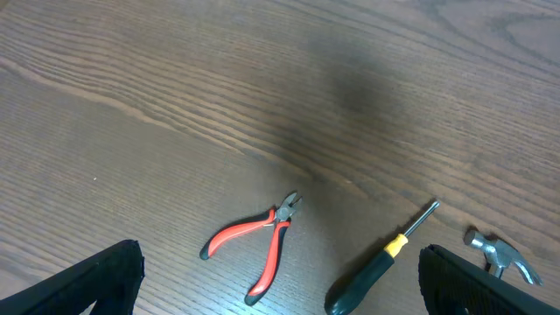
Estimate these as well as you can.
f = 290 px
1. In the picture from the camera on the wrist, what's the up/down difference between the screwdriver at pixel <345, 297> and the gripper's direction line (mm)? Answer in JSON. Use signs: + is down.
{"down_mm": 151}
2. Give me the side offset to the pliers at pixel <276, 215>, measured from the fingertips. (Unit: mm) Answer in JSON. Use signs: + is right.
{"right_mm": -5}
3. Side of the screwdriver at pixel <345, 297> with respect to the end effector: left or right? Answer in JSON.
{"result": "right"}
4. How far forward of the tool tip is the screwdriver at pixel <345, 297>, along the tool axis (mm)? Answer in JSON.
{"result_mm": 102}
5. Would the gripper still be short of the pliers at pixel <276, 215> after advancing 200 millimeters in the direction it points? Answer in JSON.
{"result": false}
